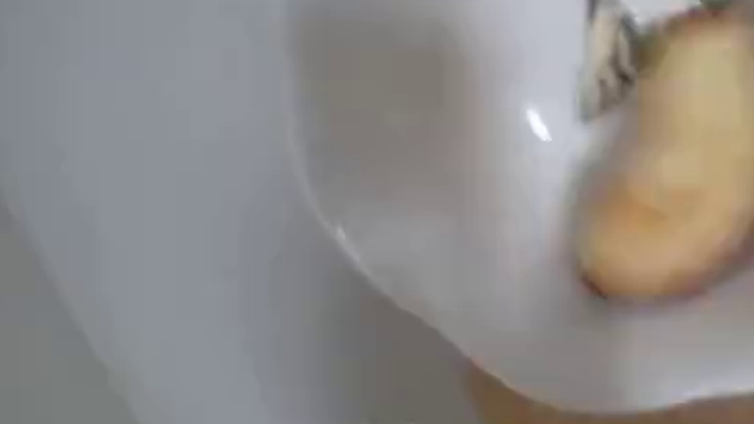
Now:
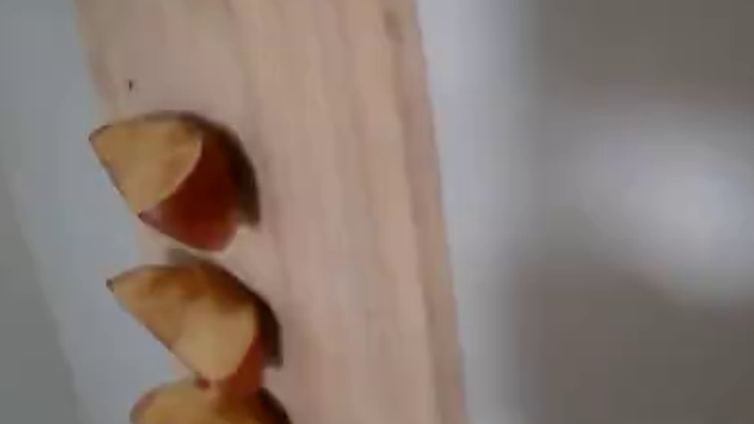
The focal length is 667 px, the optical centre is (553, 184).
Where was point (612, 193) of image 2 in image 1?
out of view
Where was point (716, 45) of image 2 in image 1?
out of view
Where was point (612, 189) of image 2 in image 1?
out of view
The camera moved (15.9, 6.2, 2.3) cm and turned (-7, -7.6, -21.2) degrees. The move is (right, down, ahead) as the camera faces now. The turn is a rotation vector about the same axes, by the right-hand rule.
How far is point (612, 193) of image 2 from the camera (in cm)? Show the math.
Same point in image 1: out of view, so can't triangulate
Depth: about 9.4 cm
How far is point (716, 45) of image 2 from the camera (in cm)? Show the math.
Same point in image 1: out of view, so can't triangulate
Depth: about 7.9 cm
